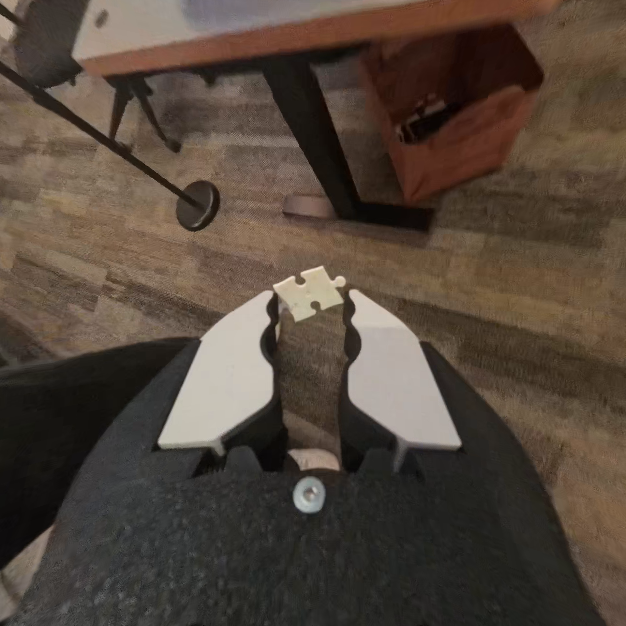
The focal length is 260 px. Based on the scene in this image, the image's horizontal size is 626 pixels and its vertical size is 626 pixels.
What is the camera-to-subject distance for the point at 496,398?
0.738 metres

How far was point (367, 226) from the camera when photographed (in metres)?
0.945

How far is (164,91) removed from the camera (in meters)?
1.465

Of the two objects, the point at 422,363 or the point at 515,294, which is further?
the point at 515,294

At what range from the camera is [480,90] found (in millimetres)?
777

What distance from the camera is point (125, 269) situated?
1.372m

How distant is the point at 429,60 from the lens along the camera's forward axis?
2.674 ft

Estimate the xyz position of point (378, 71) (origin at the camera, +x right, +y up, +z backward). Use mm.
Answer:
(203, 750, -817)

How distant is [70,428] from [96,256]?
144.9cm

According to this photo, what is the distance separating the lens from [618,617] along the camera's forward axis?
599mm

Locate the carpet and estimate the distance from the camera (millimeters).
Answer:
[474,305], 790 millimeters

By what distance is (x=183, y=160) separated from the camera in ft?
4.381

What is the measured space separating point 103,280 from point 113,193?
0.519 m

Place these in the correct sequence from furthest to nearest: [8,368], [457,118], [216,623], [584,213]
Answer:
[584,213] → [457,118] → [8,368] → [216,623]

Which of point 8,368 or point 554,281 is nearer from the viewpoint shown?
point 8,368

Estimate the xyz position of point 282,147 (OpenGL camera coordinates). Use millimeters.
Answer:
(-129, 710, -1127)

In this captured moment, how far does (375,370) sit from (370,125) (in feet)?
3.894
